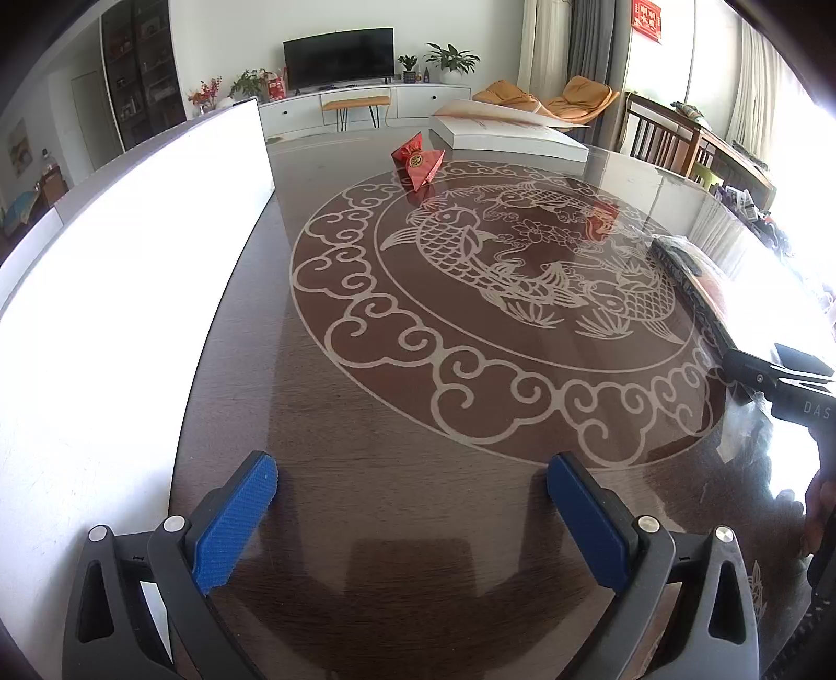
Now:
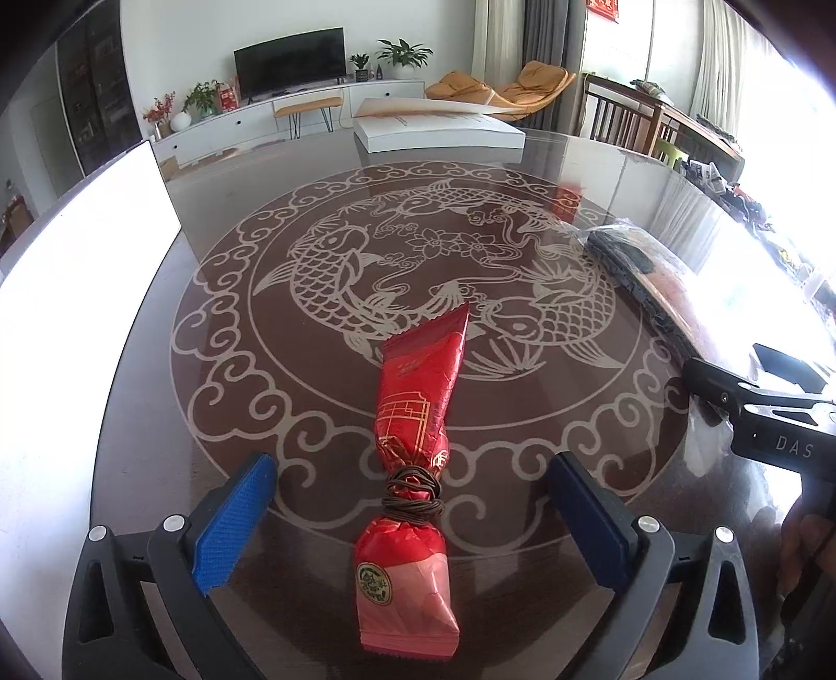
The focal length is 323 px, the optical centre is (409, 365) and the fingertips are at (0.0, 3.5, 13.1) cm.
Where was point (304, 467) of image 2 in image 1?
[462, 391]
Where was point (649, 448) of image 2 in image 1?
[708, 405]
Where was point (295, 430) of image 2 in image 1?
[450, 360]
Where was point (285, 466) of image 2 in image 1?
[443, 390]
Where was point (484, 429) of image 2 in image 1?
[599, 372]
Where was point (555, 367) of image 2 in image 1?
[640, 335]
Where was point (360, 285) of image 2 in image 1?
[483, 255]
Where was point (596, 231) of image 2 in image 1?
[658, 238]
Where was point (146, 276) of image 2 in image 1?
[247, 223]
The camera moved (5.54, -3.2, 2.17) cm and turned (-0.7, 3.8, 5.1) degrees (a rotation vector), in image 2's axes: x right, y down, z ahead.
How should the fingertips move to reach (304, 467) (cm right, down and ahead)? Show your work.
Match in image 1: (462, 391)
Lens distortion: small
Corrected for the turn = (462, 391) rotated by (0.7, -3.8, -5.1) degrees = (442, 383)
Disparity in x = 442 - 304 = 138 px
Pixels from centre = 442 - 409 = 33 px
Depth = (focal length * move right - pixels from centre * move ahead) / disparity = (323 * 5.54 - 33 * 2.17) / 138 = (1789.42 - 71.61) / 138 = 1717.81 / 138 = 12.4 cm
Right of the camera ≈ -4.4 cm
Down from the camera ≈ 4.3 cm
From the fingertips = (right, down, depth) - fingertips = (-4.4, 4.3, 12.4) - (0.0, 3.5, 13.1) = (-4.4, 0.8, -0.7) cm
Between the fingers? maybe
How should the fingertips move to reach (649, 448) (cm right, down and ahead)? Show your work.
Match in image 1: (708, 405)
Lens distortion: too large to triangulate
Depth ≈ 11.7 cm
Right of the camera ≈ 11.2 cm
Down from the camera ≈ 3.9 cm
From the fingertips = (right, down, depth) - fingertips = (11.2, 3.9, 11.7) - (0.0, 3.5, 13.1) = (11.2, 0.4, -1.4) cm
Between the fingers? no
